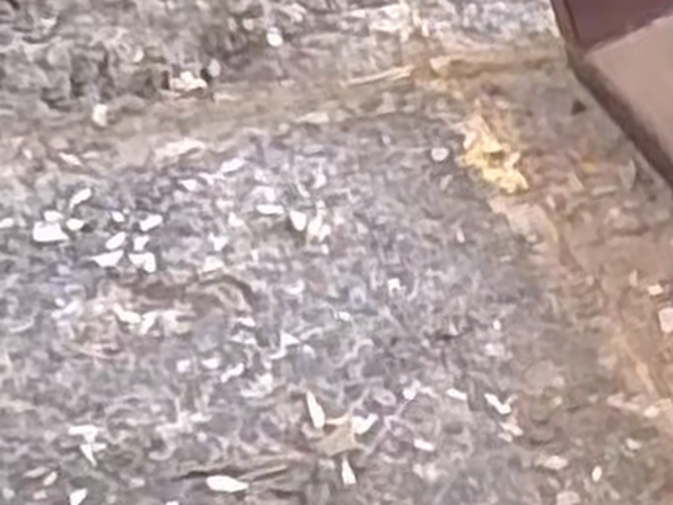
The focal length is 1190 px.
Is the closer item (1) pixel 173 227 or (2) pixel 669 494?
(2) pixel 669 494

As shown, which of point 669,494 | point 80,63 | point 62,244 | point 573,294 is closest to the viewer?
point 669,494

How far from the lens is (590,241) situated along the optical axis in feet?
2.331

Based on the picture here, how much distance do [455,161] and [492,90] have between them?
98 millimetres

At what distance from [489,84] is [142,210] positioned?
268mm

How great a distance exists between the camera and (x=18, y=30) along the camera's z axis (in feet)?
3.360

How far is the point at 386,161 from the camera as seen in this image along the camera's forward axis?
80.7 cm

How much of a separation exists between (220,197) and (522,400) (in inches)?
10.63

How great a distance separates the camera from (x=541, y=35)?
93.7cm

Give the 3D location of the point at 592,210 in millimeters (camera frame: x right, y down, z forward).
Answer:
(160, -26, 735)

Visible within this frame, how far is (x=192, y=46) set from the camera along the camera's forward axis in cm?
98.8

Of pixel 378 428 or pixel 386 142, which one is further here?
pixel 386 142

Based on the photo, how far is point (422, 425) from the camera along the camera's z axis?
23.87 inches

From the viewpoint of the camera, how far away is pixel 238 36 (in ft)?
3.248

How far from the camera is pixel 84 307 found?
71.6cm

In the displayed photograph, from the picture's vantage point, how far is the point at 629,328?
64.7 cm

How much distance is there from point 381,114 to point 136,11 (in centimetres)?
28.5

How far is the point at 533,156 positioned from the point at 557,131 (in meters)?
0.043

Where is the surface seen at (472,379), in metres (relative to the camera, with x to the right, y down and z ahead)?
(0.072, 0.067, 0.632)

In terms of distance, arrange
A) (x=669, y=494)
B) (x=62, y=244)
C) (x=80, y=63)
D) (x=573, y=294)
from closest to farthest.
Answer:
1. (x=669, y=494)
2. (x=573, y=294)
3. (x=62, y=244)
4. (x=80, y=63)

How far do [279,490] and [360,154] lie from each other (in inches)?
11.65

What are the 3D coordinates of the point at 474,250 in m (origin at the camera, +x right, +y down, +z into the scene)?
(0.083, -0.001, 0.715)

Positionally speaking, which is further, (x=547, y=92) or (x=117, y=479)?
(x=547, y=92)
